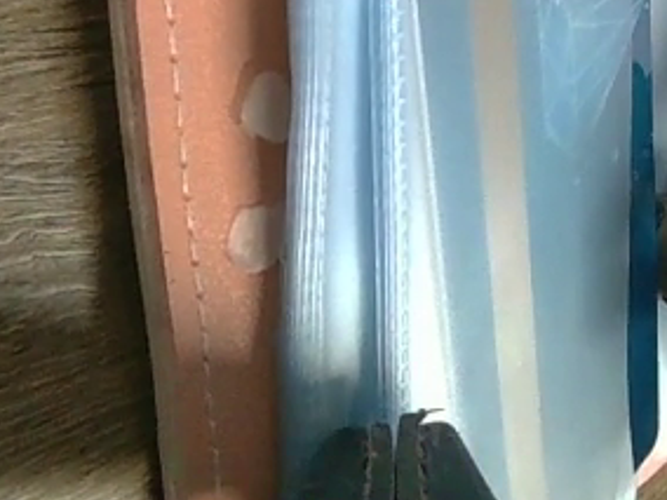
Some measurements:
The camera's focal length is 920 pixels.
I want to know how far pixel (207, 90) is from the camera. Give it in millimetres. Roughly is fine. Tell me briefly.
It's 77 millimeters away.
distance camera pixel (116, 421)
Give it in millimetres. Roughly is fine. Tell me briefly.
Approximately 86 millimeters.
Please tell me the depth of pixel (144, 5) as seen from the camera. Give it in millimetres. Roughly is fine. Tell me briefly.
It's about 71 millimeters away.
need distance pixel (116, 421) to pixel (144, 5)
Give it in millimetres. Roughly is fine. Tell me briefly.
Around 37 millimeters.
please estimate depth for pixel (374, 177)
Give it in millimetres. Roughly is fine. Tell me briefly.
About 85 millimeters.
